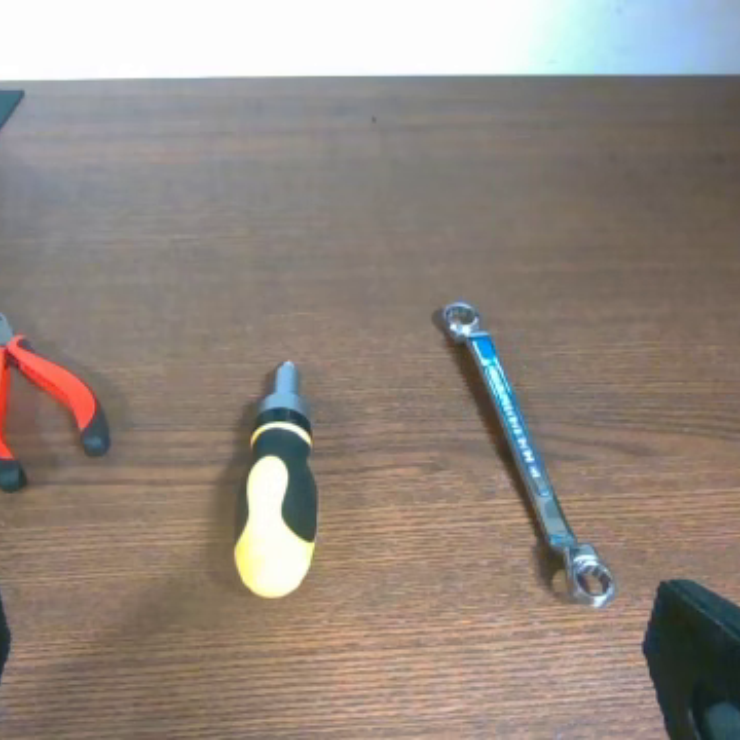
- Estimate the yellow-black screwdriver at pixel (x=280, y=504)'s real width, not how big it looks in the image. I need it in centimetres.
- About 2.5cm across.
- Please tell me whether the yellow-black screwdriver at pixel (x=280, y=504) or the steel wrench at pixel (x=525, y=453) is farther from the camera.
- The steel wrench is deeper.
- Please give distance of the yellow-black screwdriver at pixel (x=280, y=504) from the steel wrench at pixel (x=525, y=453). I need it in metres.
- Roughly 0.113m.
